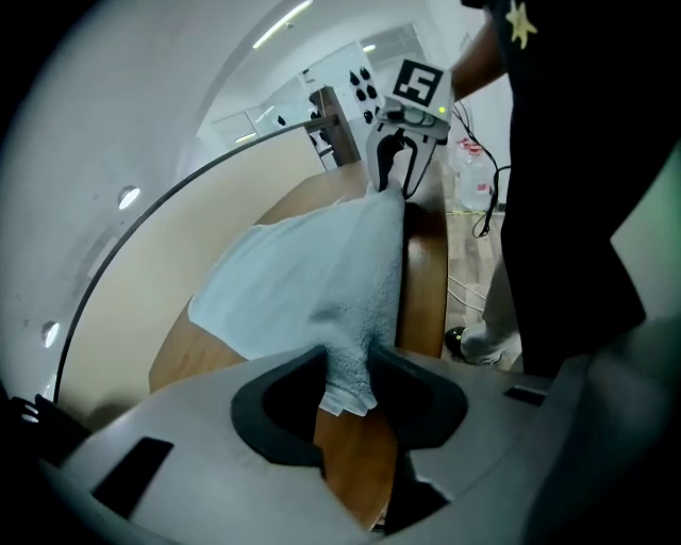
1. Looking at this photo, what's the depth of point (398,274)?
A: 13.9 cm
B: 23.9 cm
A
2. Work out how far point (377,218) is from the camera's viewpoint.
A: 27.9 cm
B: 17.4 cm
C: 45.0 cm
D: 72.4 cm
B
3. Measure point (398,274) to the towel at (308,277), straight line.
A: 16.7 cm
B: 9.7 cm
B
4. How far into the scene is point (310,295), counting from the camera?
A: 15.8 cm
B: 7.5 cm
A
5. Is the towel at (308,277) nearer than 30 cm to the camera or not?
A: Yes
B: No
A
